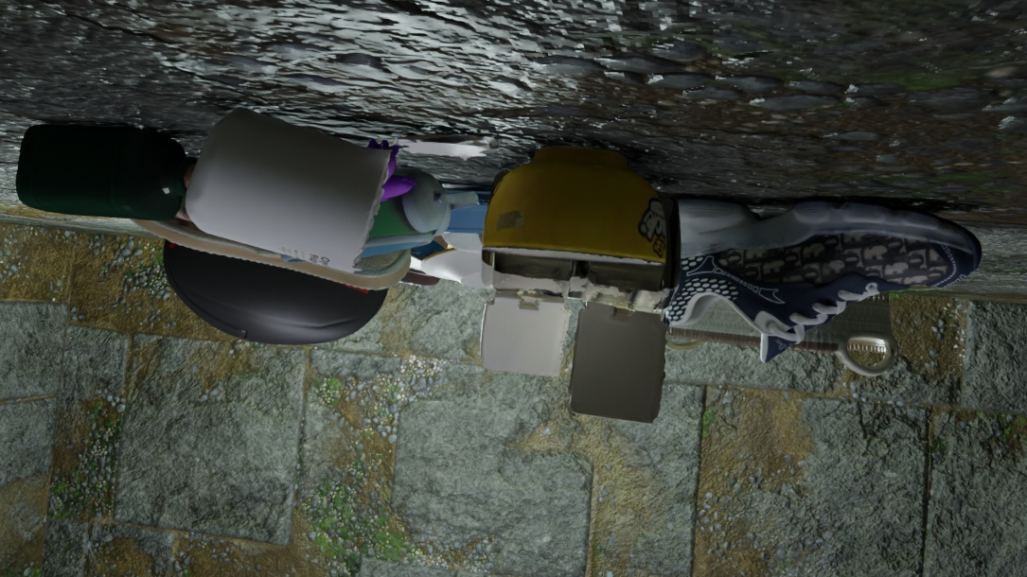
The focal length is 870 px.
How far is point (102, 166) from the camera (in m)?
0.581
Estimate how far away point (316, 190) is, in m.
0.471
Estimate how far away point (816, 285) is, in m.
0.657
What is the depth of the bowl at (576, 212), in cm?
55.1
